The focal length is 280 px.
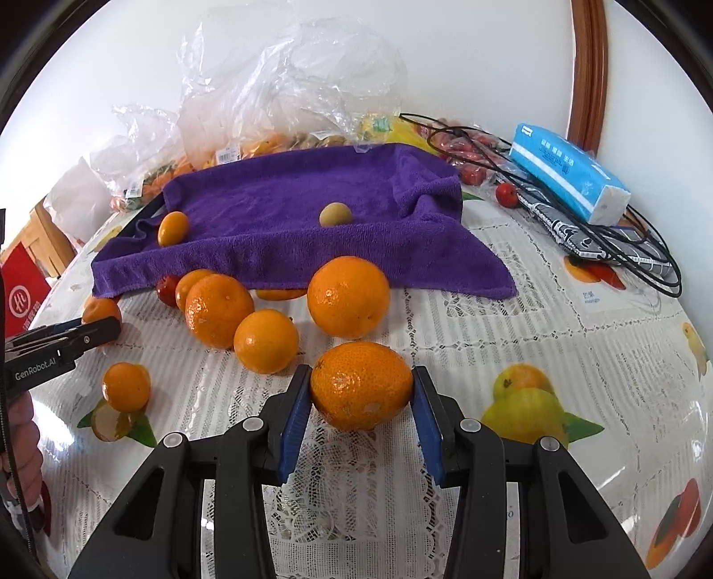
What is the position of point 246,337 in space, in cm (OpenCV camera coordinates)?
(-5.7, 1.7, 12.7)

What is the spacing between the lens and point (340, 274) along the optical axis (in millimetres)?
134

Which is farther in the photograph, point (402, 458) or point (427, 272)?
point (427, 272)

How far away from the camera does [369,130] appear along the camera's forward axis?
326 millimetres

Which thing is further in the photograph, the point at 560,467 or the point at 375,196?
the point at 375,196

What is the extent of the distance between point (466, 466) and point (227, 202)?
33.7 centimetres

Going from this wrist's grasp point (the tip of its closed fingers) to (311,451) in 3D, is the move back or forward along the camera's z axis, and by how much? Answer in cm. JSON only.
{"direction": "back", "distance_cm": 1.8}

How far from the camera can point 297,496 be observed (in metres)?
0.094

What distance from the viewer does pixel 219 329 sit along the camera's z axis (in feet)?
0.438

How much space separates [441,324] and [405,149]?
0.220m

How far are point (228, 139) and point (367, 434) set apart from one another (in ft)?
1.438

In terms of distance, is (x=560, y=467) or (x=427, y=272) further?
(x=427, y=272)

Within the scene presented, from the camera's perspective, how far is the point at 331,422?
3.87 inches

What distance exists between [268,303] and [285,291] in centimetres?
1.4

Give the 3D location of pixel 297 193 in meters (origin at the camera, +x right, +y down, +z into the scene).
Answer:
(-0.070, -0.121, 0.281)

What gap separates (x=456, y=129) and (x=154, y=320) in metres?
0.424

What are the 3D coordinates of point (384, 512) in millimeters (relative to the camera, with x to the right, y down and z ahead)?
(9, 85, 88)

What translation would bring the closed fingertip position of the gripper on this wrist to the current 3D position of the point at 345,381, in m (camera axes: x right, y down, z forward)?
(-0.007, -0.009, -0.035)

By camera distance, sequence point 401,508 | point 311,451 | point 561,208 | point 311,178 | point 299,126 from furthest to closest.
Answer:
point 299,126 → point 311,178 → point 561,208 → point 311,451 → point 401,508

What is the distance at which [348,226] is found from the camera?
0.538 feet

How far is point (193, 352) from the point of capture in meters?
0.151

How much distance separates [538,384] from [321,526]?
129mm

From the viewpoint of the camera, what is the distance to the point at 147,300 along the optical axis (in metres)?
0.188

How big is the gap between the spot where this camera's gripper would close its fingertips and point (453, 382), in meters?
0.046

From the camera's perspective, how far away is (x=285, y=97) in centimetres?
28.2

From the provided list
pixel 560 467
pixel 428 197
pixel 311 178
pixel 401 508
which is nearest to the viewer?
pixel 560 467

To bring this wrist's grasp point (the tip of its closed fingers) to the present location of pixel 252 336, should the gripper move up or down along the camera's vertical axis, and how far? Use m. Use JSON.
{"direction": "up", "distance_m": 0.020}
